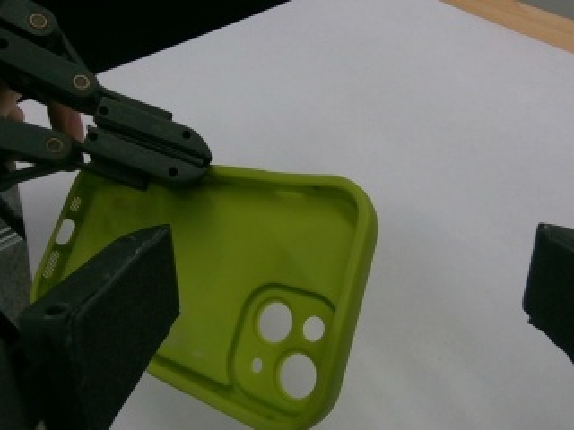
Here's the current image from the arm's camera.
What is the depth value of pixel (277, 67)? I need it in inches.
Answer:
16.8
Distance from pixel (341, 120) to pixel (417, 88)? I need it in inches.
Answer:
3.2
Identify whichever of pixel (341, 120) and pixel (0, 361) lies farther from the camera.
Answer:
pixel (341, 120)
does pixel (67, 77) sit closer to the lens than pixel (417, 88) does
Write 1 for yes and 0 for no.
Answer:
1
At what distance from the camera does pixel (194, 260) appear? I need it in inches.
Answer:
5.7
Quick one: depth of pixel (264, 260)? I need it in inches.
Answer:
5.1
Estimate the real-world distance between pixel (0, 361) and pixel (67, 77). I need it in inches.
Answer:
4.1
